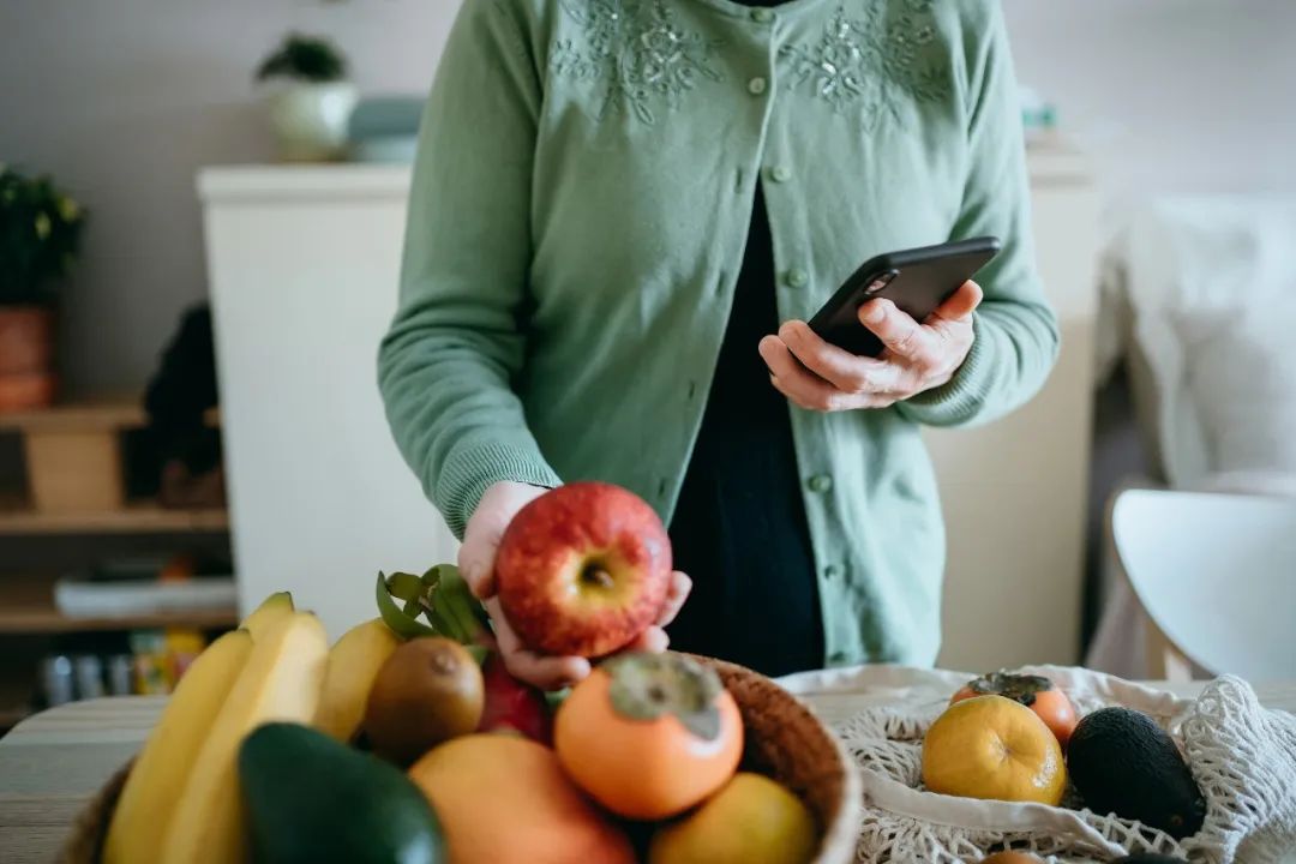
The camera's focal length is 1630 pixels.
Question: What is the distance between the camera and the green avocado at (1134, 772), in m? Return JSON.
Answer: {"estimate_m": 0.888}

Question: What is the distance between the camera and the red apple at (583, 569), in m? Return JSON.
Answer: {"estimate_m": 0.830}

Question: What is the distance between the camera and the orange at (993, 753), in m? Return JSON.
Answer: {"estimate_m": 0.896}

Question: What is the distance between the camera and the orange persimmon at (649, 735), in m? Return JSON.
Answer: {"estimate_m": 0.712}

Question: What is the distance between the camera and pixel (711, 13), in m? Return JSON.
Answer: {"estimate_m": 1.161}

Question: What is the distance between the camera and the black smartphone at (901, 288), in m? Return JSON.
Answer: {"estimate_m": 1.008}

